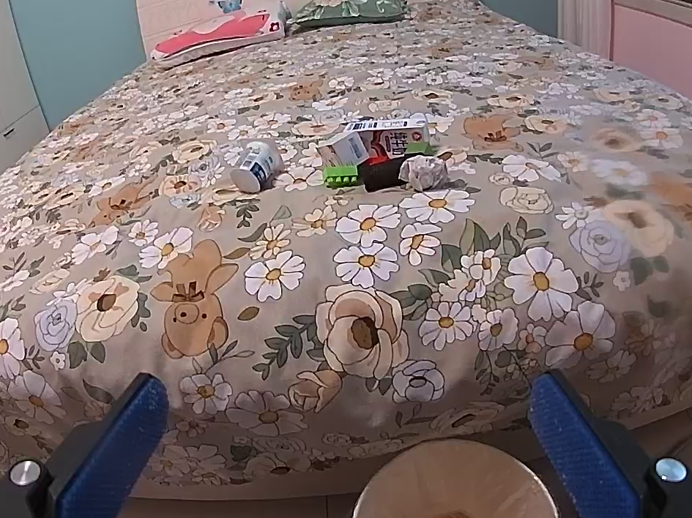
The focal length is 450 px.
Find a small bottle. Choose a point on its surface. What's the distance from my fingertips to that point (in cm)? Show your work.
Where the fingertips would meet: at (349, 369), depth ≈ 13.1 cm
Small bottle: at (258, 167), depth ≈ 61.0 cm
Ahead = object depth − fingertip depth = 61.0 − 13.1 = 47.9 cm
Right of the fingertips ≈ -12.9 cm
Down from the fingertips ≈ -15.4 cm
Straight-line distance = √(ahead² + right² + down²) = √(47.9² + (-12.9)² + (-15.4)²) = 51.9 cm
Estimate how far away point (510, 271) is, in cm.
41.6
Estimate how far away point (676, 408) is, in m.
0.520
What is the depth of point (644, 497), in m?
0.062
